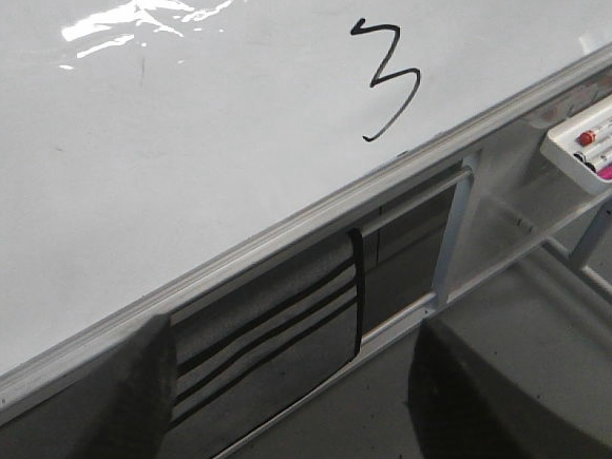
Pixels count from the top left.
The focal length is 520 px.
Could you estimate how far point 208,159 is from the camera, in centimetres? No need to be exact.
32 centimetres.
Is distance camera to point 591,156 smaller than 23 centimetres? True or false?
False.
I need to know which is nearer the camera, point 241,364 or point 548,84.
Point 548,84.
Which is at a greater distance from the camera, point 606,408 or point 519,400?
Point 606,408.
Point 500,453 — depth, in centimetres? No need to be exact.
8 centimetres.
What's the 3D distance point 548,84 to point 606,408, in centimetres? No need to be exact.
91 centimetres.
